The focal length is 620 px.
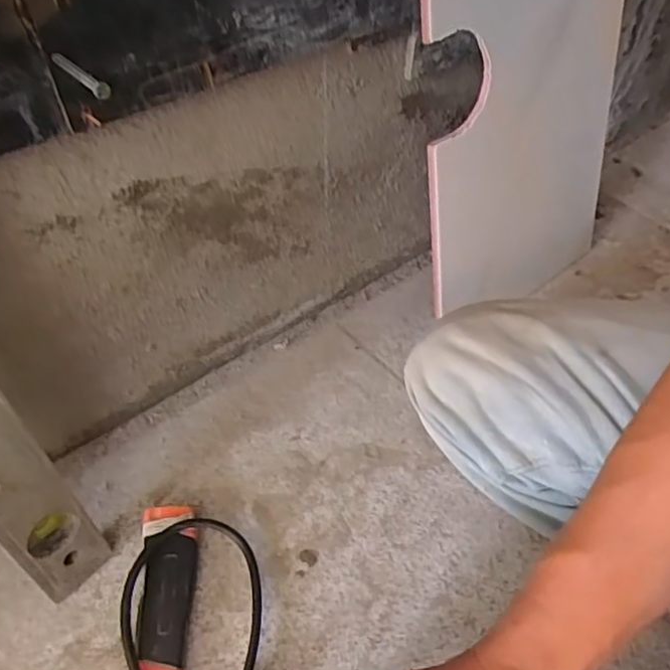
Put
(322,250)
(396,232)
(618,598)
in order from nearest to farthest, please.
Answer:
(618,598), (322,250), (396,232)

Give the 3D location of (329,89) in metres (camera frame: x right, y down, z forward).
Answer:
(-0.004, -0.181, 0.454)

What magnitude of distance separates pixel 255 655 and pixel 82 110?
1.138ft

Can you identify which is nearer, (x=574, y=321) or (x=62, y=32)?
(x=62, y=32)

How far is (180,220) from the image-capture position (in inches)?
17.07

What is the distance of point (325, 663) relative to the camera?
0.402 meters

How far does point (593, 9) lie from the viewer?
51.0 cm

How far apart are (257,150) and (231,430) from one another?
0.228 metres

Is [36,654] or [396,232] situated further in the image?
[396,232]

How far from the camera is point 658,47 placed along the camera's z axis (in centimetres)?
75.6

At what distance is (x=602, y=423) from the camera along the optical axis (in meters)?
0.351

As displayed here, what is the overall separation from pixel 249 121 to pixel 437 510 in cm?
31.9

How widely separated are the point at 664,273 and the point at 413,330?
0.297 meters

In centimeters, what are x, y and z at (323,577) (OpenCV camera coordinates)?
(-0.8, 17.4, 44.0)

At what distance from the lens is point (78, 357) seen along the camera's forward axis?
45.1 centimetres

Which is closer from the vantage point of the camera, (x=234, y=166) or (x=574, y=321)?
(x=574, y=321)

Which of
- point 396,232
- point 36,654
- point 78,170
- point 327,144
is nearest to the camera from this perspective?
point 78,170

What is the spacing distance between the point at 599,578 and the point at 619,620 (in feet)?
0.064

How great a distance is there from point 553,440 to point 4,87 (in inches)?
13.78

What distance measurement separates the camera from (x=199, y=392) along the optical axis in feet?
1.786

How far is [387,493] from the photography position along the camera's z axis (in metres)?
0.485

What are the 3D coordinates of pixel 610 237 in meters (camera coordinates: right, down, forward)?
(0.316, -0.112, 0.705)

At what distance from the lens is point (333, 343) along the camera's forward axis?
0.589 m
